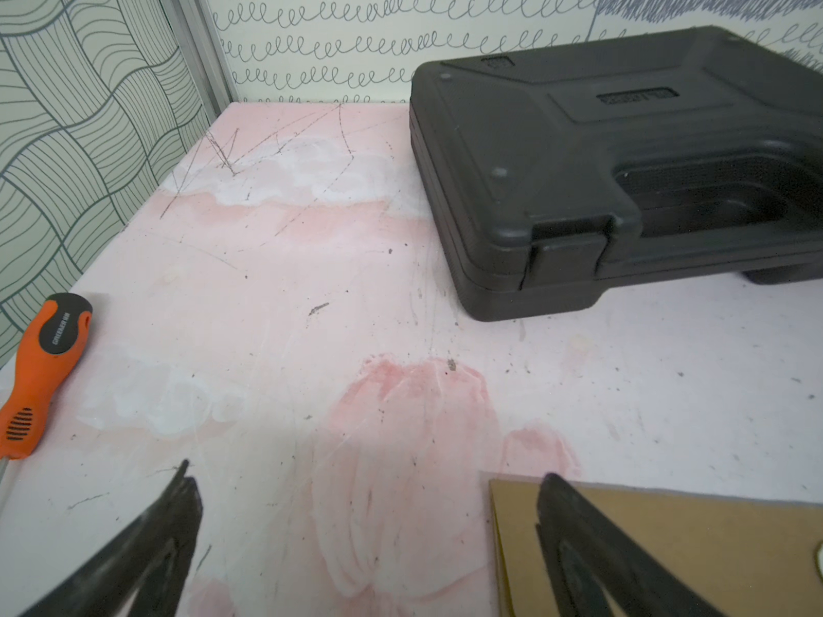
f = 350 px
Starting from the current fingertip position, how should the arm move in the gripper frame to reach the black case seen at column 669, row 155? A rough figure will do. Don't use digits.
Right: fifteen centimetres; up: seven centimetres; forward: twelve centimetres

